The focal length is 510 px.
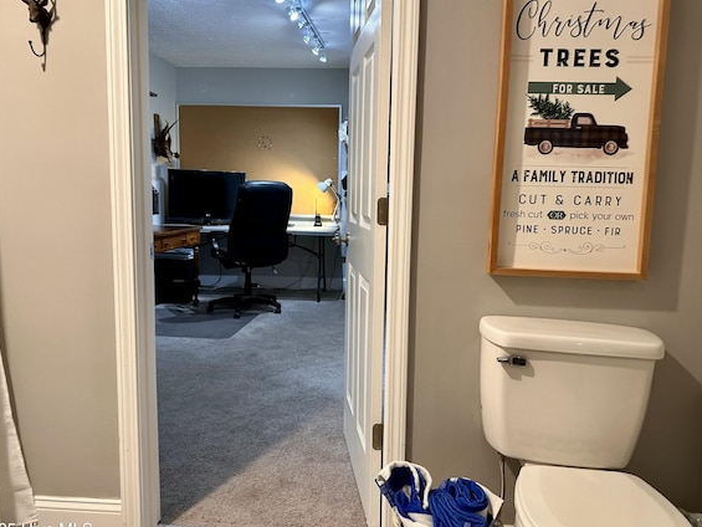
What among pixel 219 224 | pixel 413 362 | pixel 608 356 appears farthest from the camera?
pixel 219 224

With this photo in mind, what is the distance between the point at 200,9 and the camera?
362cm

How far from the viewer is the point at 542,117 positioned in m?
1.40

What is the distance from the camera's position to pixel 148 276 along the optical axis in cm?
162

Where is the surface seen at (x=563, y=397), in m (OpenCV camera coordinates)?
(0.56, 0.35, 1.34)

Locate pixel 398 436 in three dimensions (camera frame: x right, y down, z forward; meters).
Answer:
(0.14, 0.52, 1.55)

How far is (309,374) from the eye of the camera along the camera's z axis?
314 centimetres

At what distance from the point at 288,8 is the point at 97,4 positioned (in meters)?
2.26

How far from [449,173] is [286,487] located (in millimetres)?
1313

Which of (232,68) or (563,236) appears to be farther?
(232,68)

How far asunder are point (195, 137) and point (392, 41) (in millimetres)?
4564

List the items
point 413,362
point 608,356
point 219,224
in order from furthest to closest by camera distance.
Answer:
point 219,224 > point 413,362 > point 608,356

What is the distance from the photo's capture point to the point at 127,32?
147 cm

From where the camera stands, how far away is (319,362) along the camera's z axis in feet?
11.1

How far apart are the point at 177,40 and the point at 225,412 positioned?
337cm

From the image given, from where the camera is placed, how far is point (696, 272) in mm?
1437

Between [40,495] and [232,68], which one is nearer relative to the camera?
[40,495]

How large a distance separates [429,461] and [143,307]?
39.4 inches

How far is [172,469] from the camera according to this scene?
2068 millimetres

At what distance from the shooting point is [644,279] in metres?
1.42

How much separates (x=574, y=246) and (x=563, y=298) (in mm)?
158

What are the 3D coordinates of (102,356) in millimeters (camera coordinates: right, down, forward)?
(-776, 289, 1626)

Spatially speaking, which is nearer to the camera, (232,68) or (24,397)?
(24,397)
